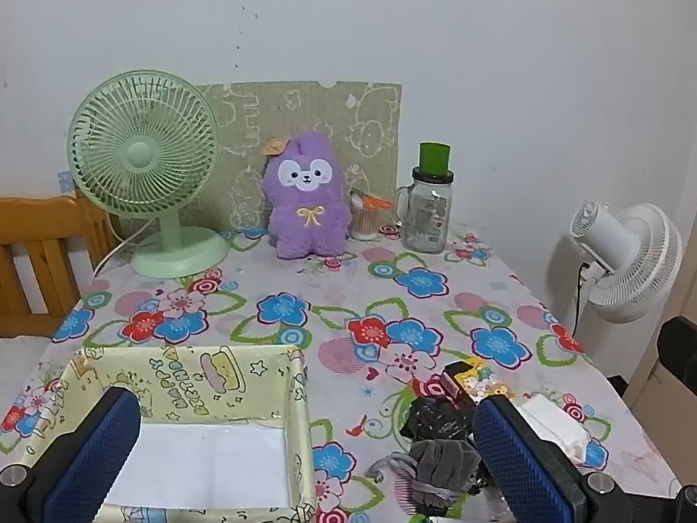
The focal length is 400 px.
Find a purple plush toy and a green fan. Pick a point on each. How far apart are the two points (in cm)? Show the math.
Purple plush toy: at (305, 177), depth ≈ 65.9 cm
Green fan: at (141, 138), depth ≈ 47.3 cm
Gap across the image ≈ 21.4 cm
Depth gap = 65.9 - 47.3 = 18.6 cm
Total distance = sqrt(gap across the image^2 + depth gap^2) = sqrt(21.4^2 + 18.6^2) = 28.4 cm
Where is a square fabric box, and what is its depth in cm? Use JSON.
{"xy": [214, 487], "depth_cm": 29.4}
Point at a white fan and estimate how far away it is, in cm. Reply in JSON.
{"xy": [633, 245], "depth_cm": 65.5}
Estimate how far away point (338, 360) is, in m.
0.447
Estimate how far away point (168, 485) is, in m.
0.292
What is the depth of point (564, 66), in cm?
65.4
